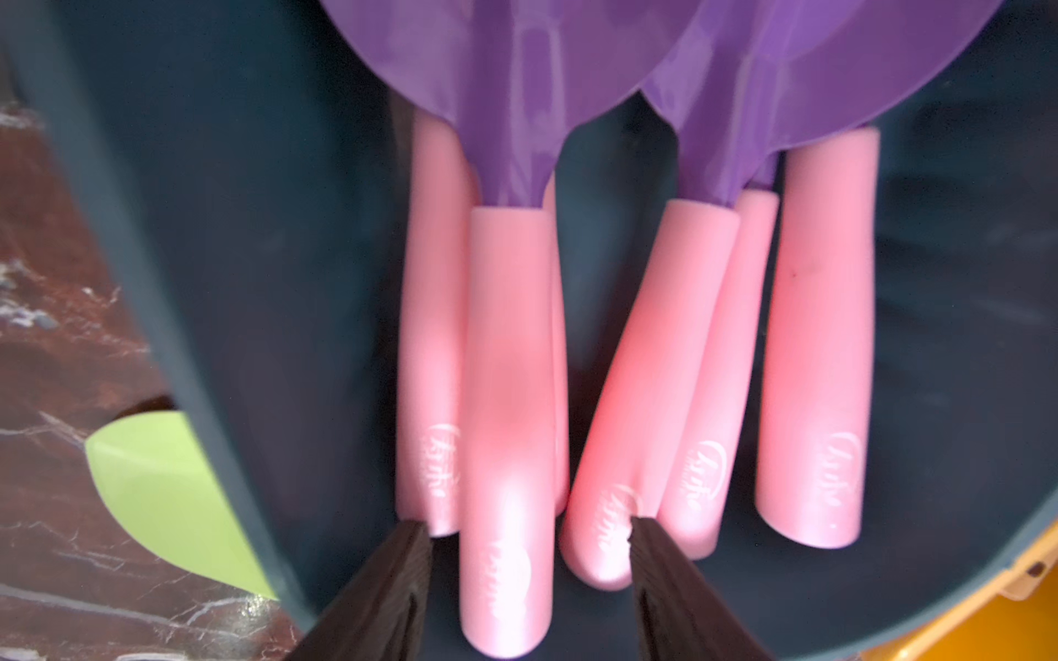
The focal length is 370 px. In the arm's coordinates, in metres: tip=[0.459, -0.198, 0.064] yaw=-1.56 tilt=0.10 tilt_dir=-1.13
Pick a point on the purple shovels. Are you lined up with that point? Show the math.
Purple shovels: pixel (515, 75)
Where the gripper would land: (527, 538)
Offset right in the picture ≈ -0.001 m
Offset up in the picture ≈ 0.098 m
Picture right, in the arm's axes = (cos(yaw), sin(yaw)) = (cos(-1.56), sin(-1.56)) = (0.011, -1.000)
Picture up, in the arm's axes = (-sin(yaw), cos(yaw)) = (1.000, 0.011)
Move = offset right × picture right + offset up × picture up = -0.001 × (0.011, -1.000) + 0.098 × (1.000, 0.011) = (0.098, 0.002) m
New position = tip + move = (0.459, -0.198) + (0.098, 0.002) = (0.557, -0.196) m
Length of the move = √(0.098² + 0.002²) = 0.098 m
Lined up (within 0.02 m)? 0.098 ≥ 0.02, so no
